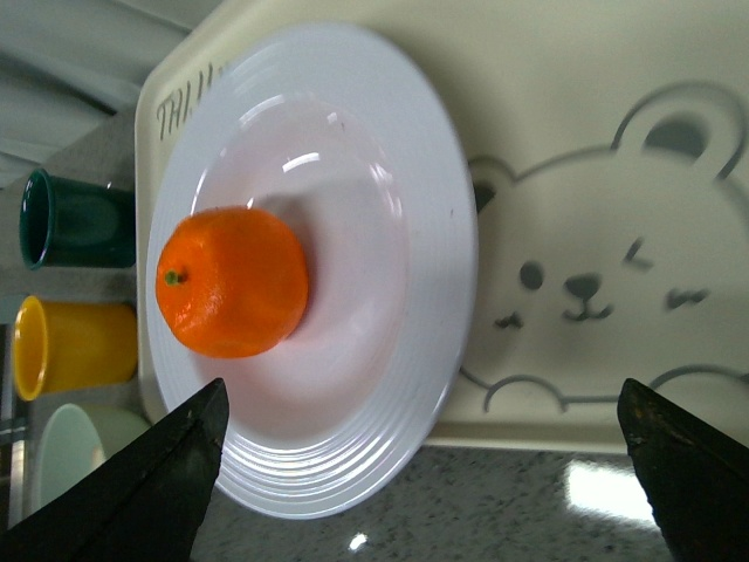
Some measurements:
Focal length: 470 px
> Is the orange @ 232,281 too wide to fit between the fingers when they open to 0.2 m?
no
> Vertical direction only, in the image: which way is the white plate @ 323,131 from the orange @ 232,281, up or down?
up
> Does the orange @ 232,281 need to be pushed right or left to be horizontally centred in the photo?
right
